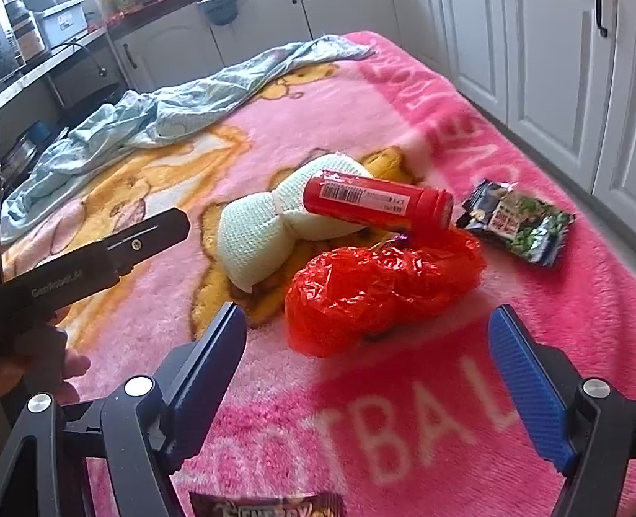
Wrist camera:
[request] Give me the depth of the point at (266, 462). (in mm) A rough figure will do.
[reply] ~191 millimeters.
[request] Taking depth into account, what's the distance between the point at (266, 462) and the point at (239, 313), in mm? A rough figure will do.
[reply] ~120 millimeters.
[request] How far off is the point at (239, 313) from whoever took this picture, in mm? A rough figure will do.
[reply] ~121 millimeters.
